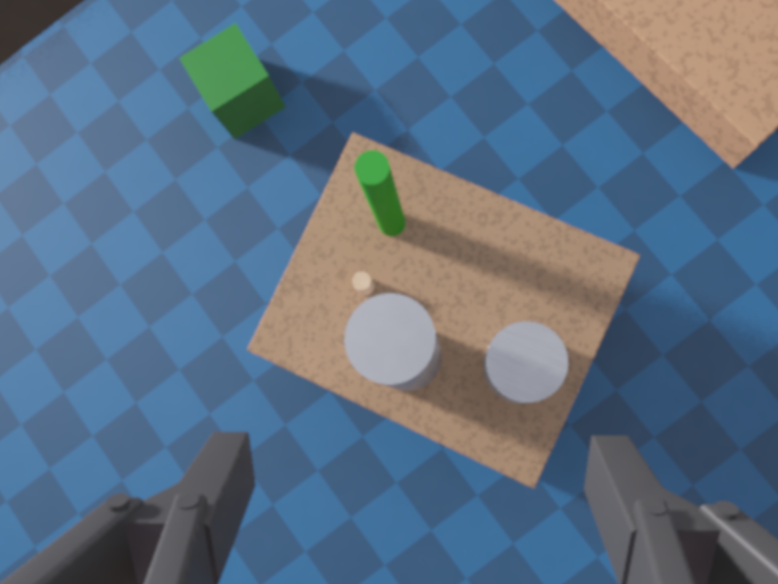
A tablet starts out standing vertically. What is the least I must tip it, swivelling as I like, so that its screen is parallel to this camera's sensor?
Roughly 78°.
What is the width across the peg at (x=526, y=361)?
Roughly 3 centimeters.
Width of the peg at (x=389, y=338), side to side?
Roughly 3 centimeters.
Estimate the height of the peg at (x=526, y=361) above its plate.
Roughly 3 centimeters.
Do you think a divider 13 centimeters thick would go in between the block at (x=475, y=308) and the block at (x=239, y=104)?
No.
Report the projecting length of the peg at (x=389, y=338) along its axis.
Roughly 7 centimeters.
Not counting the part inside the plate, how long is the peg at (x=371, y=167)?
Roughly 6 centimeters.
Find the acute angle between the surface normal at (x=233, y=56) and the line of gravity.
Roughly 0°.
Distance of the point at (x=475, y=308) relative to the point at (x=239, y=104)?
Roughly 18 centimeters.
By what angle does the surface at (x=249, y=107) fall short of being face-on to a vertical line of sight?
Roughly 90°.
